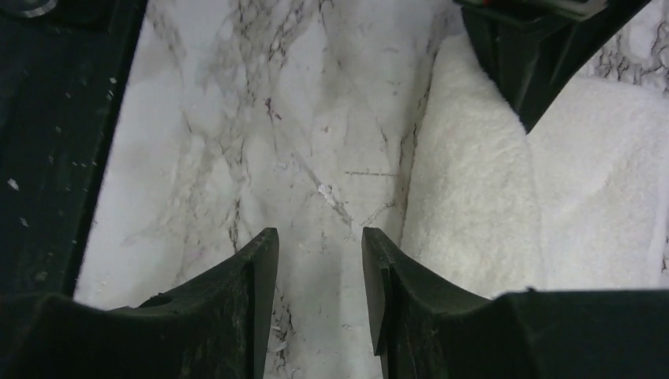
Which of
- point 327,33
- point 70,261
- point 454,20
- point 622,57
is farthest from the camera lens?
point 622,57

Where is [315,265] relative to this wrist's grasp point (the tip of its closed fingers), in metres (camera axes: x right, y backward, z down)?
(-0.005, -0.036, 0.021)

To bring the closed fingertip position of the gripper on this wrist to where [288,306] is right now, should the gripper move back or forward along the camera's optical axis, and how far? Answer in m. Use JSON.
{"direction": "forward", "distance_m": 0.029}

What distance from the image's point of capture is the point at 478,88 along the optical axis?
7.17 inches

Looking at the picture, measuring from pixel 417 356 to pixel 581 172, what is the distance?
0.230 m

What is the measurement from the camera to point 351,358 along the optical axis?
0.592 ft

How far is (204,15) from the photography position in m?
0.195

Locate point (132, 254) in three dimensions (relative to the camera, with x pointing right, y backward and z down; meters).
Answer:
(-0.100, -0.166, 0.031)

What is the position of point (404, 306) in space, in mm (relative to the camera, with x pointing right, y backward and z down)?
(14, -70, 23)

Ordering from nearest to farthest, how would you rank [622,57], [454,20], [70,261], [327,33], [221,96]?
[70,261]
[221,96]
[327,33]
[454,20]
[622,57]

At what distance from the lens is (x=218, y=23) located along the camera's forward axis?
19.6cm

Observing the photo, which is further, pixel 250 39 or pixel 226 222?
pixel 250 39

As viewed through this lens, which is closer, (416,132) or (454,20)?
(416,132)

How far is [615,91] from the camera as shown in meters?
0.236

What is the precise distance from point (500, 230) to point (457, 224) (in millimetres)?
18

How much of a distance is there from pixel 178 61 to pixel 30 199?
0.325 ft

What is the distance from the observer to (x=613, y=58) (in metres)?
0.261

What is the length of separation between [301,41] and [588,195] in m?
0.216

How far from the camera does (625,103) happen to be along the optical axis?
0.235 meters

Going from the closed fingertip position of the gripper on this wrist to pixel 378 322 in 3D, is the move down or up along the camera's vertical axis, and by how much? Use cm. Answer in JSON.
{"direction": "down", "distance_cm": 2.3}

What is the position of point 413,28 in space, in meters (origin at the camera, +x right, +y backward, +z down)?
(0.051, -0.225, -0.108)

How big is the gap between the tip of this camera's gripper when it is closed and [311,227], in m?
0.039

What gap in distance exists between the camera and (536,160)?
0.222m

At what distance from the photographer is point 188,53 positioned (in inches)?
7.44

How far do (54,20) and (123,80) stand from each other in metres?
0.044

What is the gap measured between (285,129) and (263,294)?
10.5 cm

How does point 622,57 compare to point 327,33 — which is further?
point 622,57
